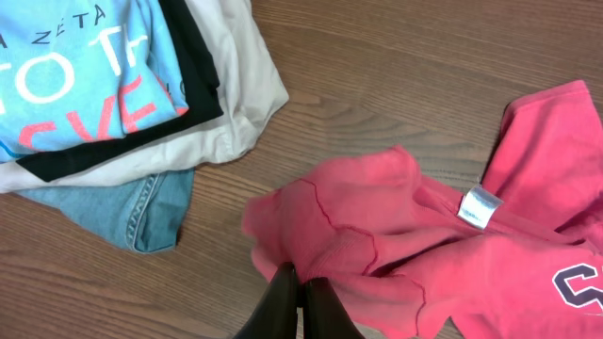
In this image, the depth of the surface at (392, 104) is roughly 14.4 inches.
Looking at the surface at (569, 314) and the surface at (99, 79), the camera sits closer to the surface at (99, 79).
distance from the surface at (105, 268) to the surface at (569, 314) is roughly 18.8 inches
Of the surface at (28, 54) and the surface at (176, 321), the one in front from the camera's view is the surface at (28, 54).
The z-distance from the camera to the surface at (105, 268) is 13.4 inches.
Along the camera's viewing axis, the surface at (461, 143) is 13.9 inches out.
